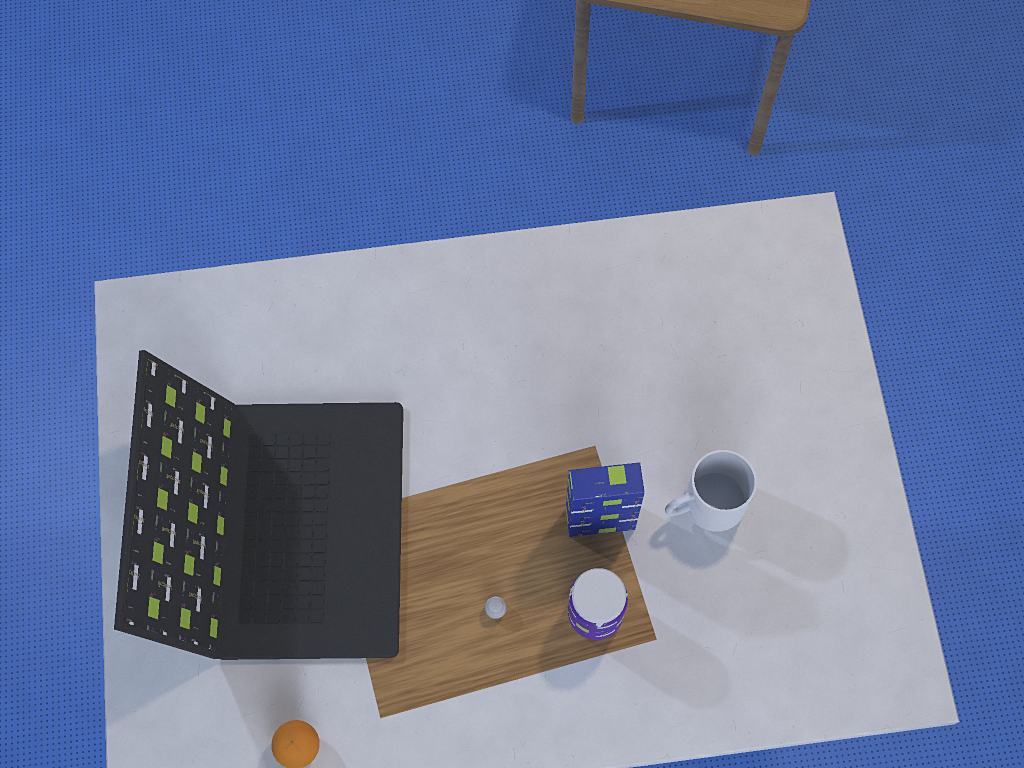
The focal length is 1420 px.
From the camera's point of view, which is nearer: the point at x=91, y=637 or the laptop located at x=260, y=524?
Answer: the laptop located at x=260, y=524
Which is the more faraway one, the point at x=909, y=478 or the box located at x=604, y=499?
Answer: the point at x=909, y=478
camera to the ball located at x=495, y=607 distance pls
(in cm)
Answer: 186cm
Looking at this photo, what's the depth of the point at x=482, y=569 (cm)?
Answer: 191cm
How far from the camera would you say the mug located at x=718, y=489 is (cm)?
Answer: 194cm
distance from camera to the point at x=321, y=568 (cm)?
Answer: 190cm
